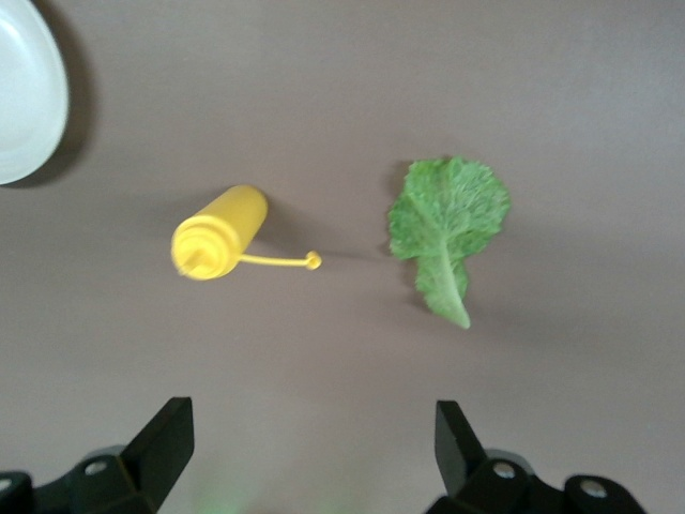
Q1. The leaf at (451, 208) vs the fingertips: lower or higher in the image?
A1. In the image, the leaf at (451, 208) appears higher than the fingertips.

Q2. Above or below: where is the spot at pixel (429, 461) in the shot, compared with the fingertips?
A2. The spot at pixel (429, 461) appears below the fingertips in the shot.

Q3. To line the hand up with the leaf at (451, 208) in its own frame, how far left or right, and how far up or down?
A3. To line the gripper up with the leaf at (451, 208) in its own frame, it should move 4.6 in to the right and 3.2 in up.

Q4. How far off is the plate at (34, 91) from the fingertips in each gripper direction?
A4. 10.9 in to the left, 7.5 in up and 9.7 in forward to get there.

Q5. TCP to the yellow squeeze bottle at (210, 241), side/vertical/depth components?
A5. That's 3.2 in to the left, 2.3 in up and 5.0 in forward.

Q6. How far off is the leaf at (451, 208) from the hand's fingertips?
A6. About 11.4 in straight-line.

